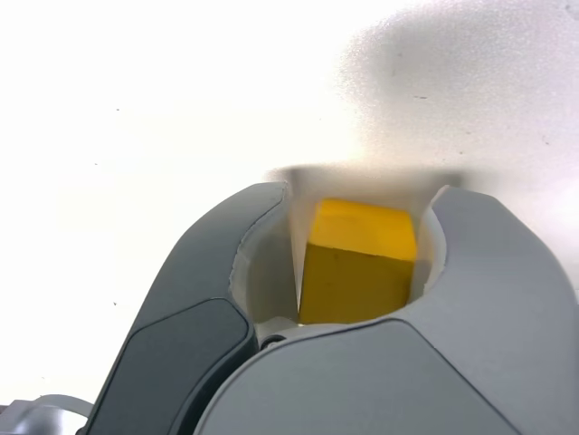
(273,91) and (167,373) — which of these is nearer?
(167,373)

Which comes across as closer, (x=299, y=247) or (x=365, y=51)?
(x=365, y=51)

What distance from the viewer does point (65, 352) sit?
0.26 m

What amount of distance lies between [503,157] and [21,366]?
1.202 ft

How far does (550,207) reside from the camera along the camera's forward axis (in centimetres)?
14.3

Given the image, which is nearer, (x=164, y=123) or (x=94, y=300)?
(x=164, y=123)

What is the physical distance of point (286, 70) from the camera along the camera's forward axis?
0.14 metres

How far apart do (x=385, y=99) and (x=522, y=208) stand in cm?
7.4

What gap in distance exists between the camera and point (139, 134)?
16.5cm

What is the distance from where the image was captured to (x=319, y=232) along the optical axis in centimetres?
13.1

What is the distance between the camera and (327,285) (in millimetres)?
127

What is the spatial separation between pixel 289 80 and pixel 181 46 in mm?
46

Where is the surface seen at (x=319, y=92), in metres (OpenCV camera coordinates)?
(0.013, -0.050, 0.141)

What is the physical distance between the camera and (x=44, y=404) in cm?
29.0

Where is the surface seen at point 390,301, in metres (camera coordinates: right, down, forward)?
(0.037, 0.030, 0.126)

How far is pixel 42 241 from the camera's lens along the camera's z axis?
0.21m

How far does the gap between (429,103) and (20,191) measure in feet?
0.71
